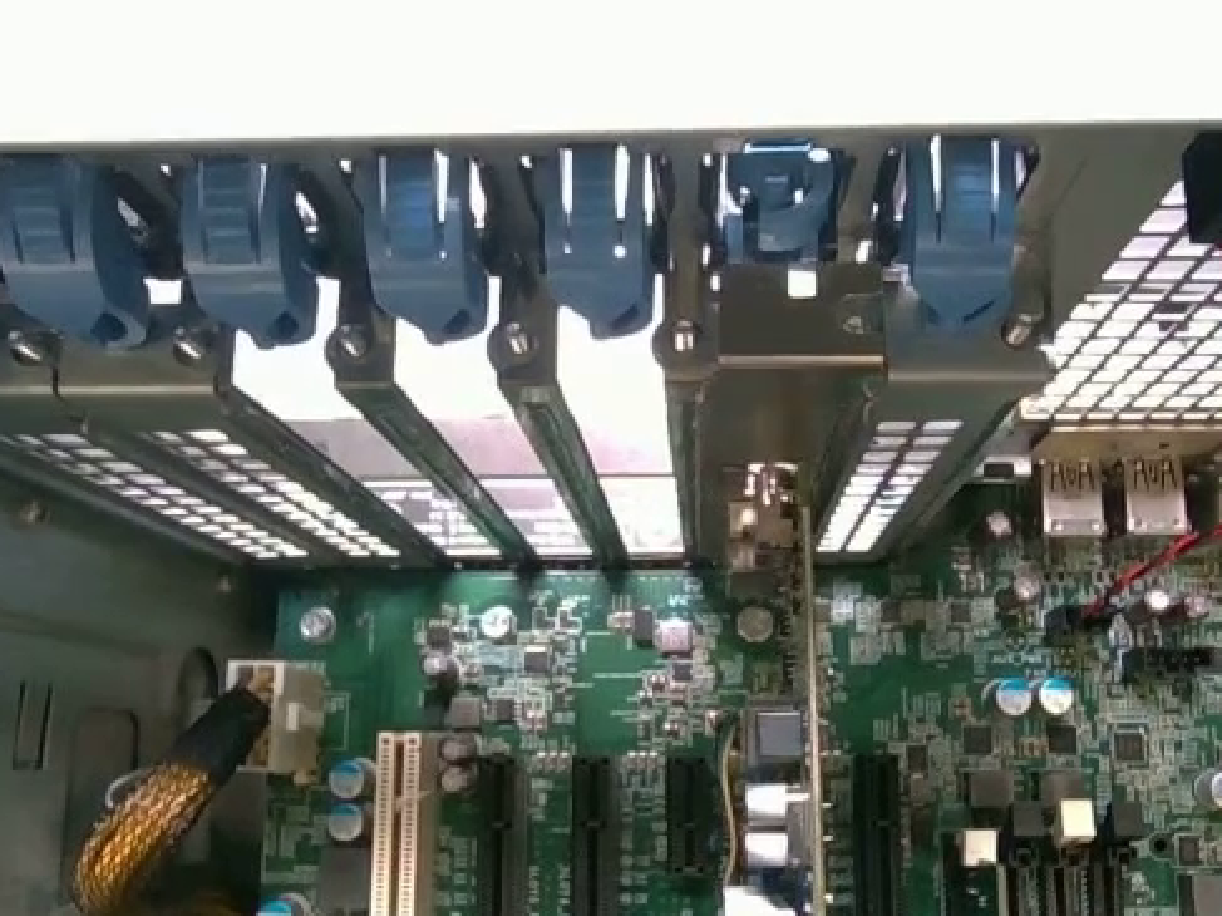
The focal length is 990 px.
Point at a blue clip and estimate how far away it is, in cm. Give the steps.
Location: (427, 274)
Opposite edges: (366, 256), (478, 238)
Size in pixels = sqrt((478 - 366)^2 + (256 - 238)^2) = 113 px
Real size: about 1.3 cm
Distance from the camera = focal length * real size / size in pixels = 990 * 1.3 / 113 = 11.4 cm
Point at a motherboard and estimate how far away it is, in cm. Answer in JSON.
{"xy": [1175, 834], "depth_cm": 21.5}
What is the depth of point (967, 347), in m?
0.120
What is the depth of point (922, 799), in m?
0.217
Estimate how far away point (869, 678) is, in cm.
22.2
